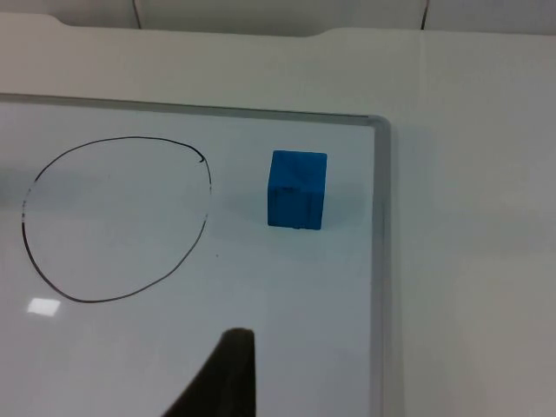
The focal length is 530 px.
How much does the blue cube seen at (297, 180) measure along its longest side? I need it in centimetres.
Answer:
around 6.8 cm
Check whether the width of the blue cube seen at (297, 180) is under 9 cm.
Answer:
yes
